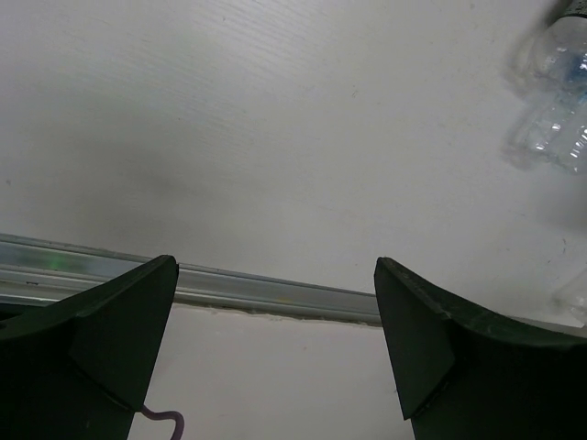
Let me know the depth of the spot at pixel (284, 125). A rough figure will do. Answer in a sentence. From where the picture was taken, the spot at pixel (284, 125) is about 30 cm away.
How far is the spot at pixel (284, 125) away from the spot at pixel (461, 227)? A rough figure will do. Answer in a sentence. The direct distance between the spot at pixel (284, 125) and the spot at pixel (461, 227) works out to 26 cm.
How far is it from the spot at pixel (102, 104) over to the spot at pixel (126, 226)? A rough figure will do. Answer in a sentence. The straight-line distance between the spot at pixel (102, 104) and the spot at pixel (126, 226) is 10 cm.
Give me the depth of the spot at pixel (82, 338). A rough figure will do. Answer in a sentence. The image puts the spot at pixel (82, 338) at a depth of 8 cm.
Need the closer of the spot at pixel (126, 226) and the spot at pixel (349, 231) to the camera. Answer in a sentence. In the depth comparison of the spot at pixel (126, 226) and the spot at pixel (349, 231), the closer one is the spot at pixel (126, 226).
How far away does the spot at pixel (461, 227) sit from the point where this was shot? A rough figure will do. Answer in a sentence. The spot at pixel (461, 227) is at a depth of 43 cm.
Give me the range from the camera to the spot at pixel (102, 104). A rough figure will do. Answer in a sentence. The camera's distance to the spot at pixel (102, 104) comes out to 26 cm.
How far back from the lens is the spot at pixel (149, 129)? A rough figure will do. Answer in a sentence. The distance between the lens and the spot at pixel (149, 129) is 27 cm.
